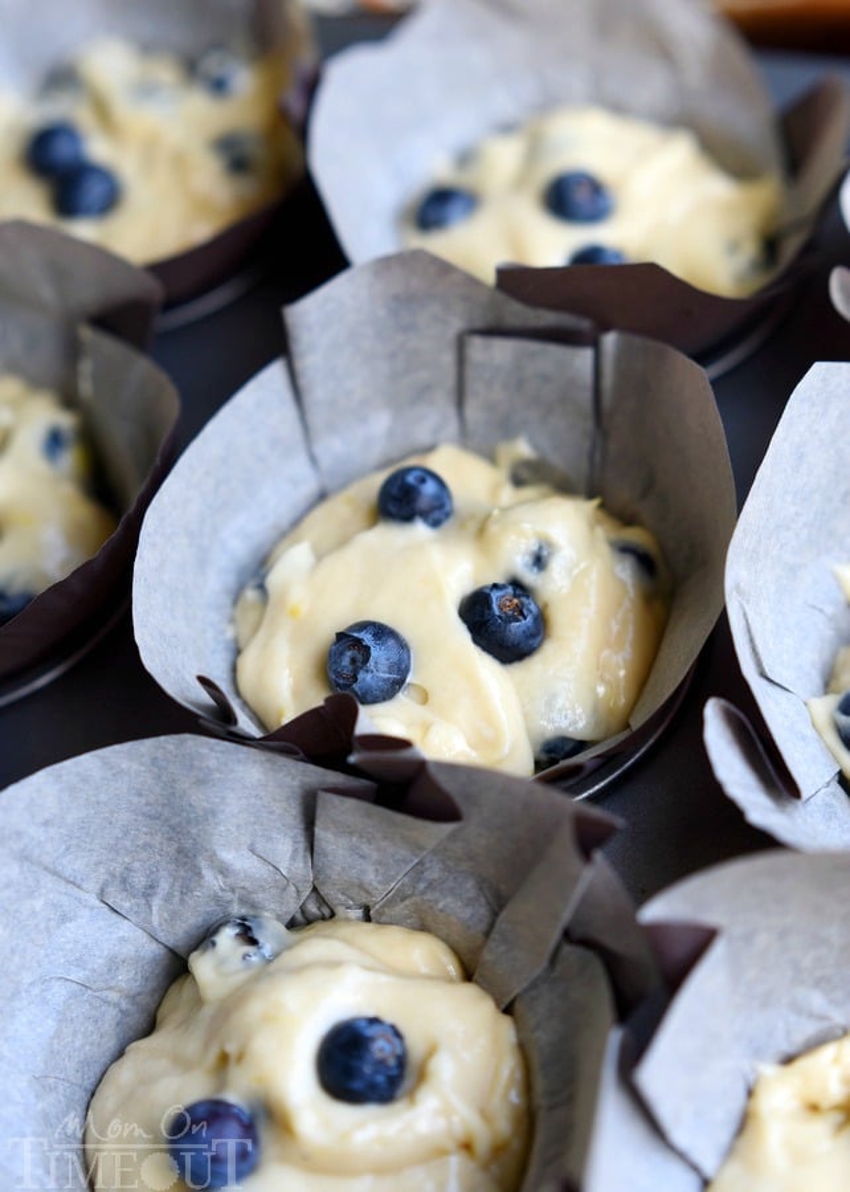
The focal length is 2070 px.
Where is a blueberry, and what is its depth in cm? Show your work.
Location: (362, 1061)
Edges: (319, 1073), (405, 1049)
Span in the image = √((405 − 319)² + (1073 − 1049)²) = 89 px
True span ≈ 1.1 cm
Depth = focal length × true span / span in the image = 2070 × 1.1 / 89 = 25.6 cm
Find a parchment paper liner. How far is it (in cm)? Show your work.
Location: (409, 401)
Edges: (155, 502), (711, 407)
Span in the image = √((711 − 155)² + (502 − 407)²) = 564 px
True span ≈ 8.8 cm
Depth = focal length × true span / span in the image = 2070 × 8.8 / 564 = 32.3 cm
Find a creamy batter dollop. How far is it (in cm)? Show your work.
Location: (429, 604)
Edges: (238, 604), (663, 620)
Span in the image = √((663 − 238)² + (620 − 604)²) = 425 px
True span ≈ 6.3 cm
Depth = focal length × true span / span in the image = 2070 × 6.3 / 425 = 30.7 cm
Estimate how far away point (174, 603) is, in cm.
30.4
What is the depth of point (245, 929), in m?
0.284
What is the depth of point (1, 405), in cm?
35.3
